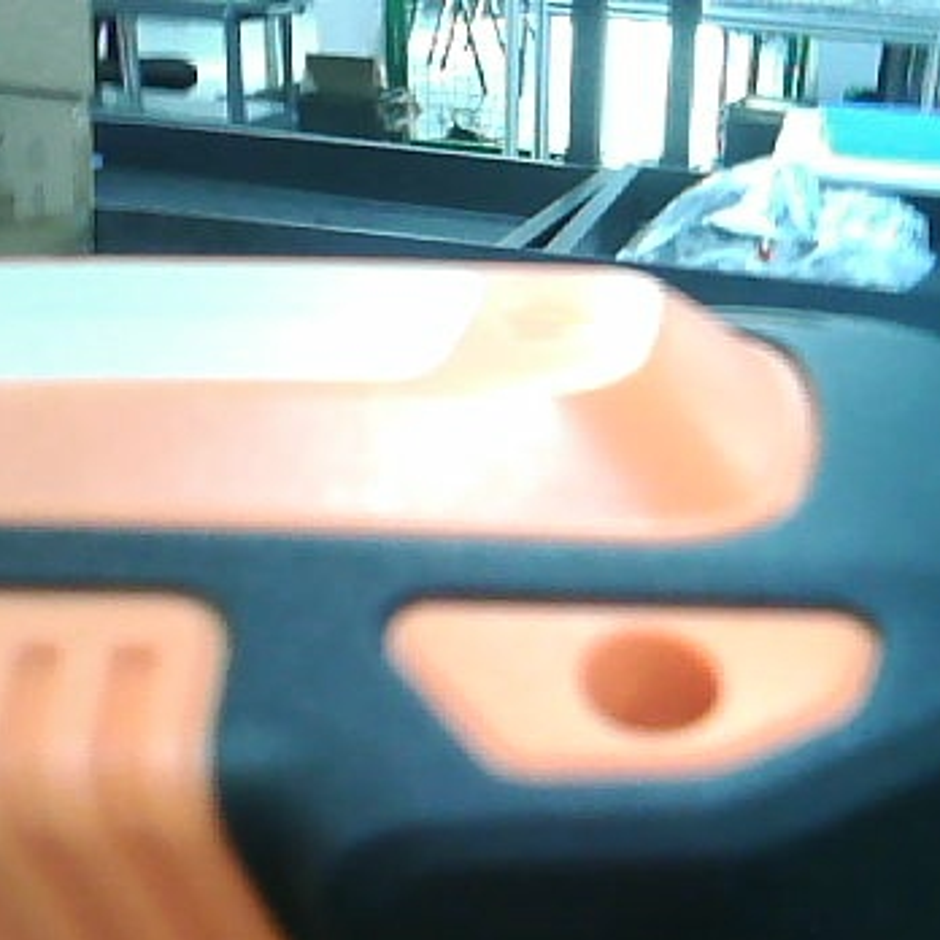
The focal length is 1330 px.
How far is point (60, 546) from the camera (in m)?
0.07
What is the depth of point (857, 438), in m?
0.07
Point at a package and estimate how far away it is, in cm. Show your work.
Position in the image: (760, 217)
Edge pixels: (668, 207), (929, 236)
Size in the image = sqrt((929 - 668)^2 + (236 - 207)^2) = 263 px
Physical size ≈ 28.4 cm
Distance from the camera = focal length * physical size / size in the image = 1330 * 28.4 / 263 = 143.6 cm
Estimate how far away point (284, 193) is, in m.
1.61
